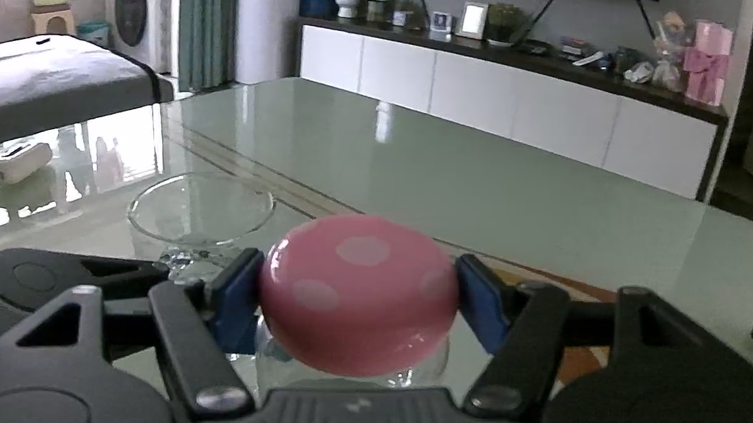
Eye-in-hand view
[request] Were the TV cabinet at pixel [514, 90] exchanged with an item placed at the very middle of the picture, in which direction, left or right, would the item be carried?
A: right
B: left
[reply] A: right
[request] From the point of view of a person staring straight into this camera, is the TV cabinet at pixel [514, 90] toward their right or left?
A: left
B: right
[reply] A: left
